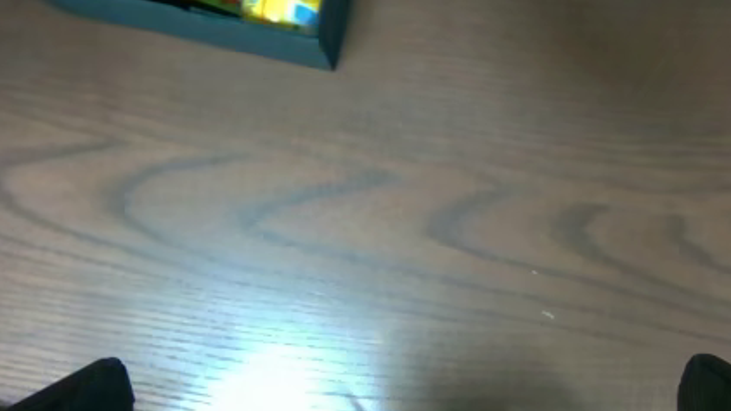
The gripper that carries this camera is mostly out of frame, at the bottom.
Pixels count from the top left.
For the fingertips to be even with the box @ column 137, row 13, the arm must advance 32.4 centimeters.
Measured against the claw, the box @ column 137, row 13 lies left.
